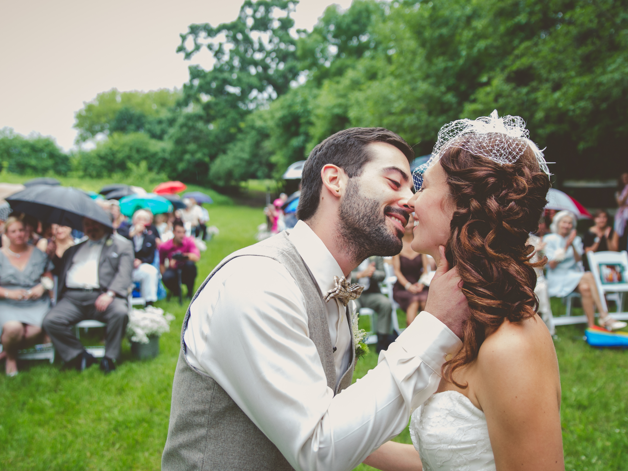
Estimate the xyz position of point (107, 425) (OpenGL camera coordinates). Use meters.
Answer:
(-2.00, -1.85, -4.66)

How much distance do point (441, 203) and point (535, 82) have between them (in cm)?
1098

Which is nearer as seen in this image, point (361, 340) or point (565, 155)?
point (361, 340)

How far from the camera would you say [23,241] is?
653 centimetres

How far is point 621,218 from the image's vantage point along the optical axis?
10.9m

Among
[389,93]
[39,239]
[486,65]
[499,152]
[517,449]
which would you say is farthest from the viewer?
[389,93]

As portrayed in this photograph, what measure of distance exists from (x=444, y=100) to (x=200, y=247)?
28.3ft

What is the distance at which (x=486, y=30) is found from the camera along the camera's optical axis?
12.7 meters

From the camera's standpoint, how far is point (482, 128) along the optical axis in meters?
1.92

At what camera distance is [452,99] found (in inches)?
547

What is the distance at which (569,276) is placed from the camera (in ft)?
25.1

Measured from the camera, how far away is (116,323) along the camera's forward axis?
20.5 ft

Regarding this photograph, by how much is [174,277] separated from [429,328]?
8.75 m

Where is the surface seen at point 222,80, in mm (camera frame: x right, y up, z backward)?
(-8692, 15006, -45377)

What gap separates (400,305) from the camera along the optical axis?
6867 mm

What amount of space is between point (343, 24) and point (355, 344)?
3687 centimetres

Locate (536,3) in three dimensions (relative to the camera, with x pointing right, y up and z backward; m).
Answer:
(5.59, 5.82, -11.25)

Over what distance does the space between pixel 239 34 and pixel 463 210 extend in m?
50.1

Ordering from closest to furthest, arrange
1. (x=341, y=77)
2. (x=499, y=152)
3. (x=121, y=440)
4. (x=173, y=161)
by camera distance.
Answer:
(x=499, y=152), (x=121, y=440), (x=341, y=77), (x=173, y=161)

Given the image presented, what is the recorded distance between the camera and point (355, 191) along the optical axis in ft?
5.87

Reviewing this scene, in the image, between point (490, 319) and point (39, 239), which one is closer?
point (490, 319)

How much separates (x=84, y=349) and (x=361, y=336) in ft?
17.8
